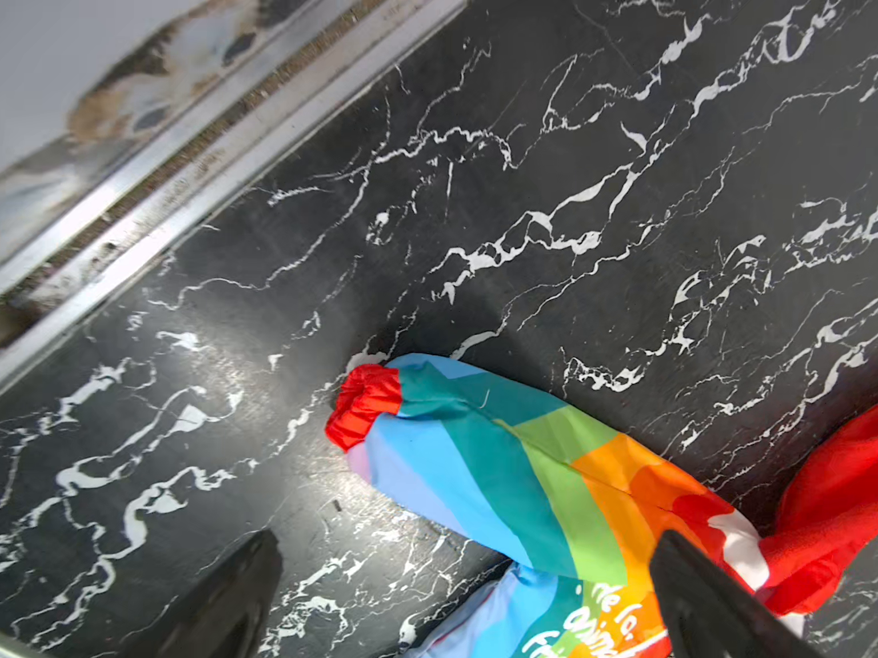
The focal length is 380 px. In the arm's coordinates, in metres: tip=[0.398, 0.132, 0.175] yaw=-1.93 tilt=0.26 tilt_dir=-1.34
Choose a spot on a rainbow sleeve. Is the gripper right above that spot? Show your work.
Rainbow sleeve: at (466, 450)
Going straight down, the gripper lands at: (414, 334)
Error right in the picture ≈ 0.023 m
Error up in the picture ≈ -0.050 m
Picture right, in the arm's axes = (cos(yaw), sin(yaw)) = (cos(-1.93), sin(-1.93)) = (-0.352, -0.936)
Picture up, in the arm's axes = (-sin(yaw), cos(yaw)) = (0.936, -0.352)
Move = error right · picture right + error up · picture up = 0.023 · (-0.352, -0.936) + (-0.050) · (0.936, -0.352) = (-0.055, -0.004) m
New position = tip + move = (0.398, 0.132) + (-0.055, -0.004) = (0.343, 0.128) m
Length of the move = √((-0.055)² + (-0.004)²) = 0.055 m
Lined up (within 0.02 m)? 0.055 ≥ 0.02, so no
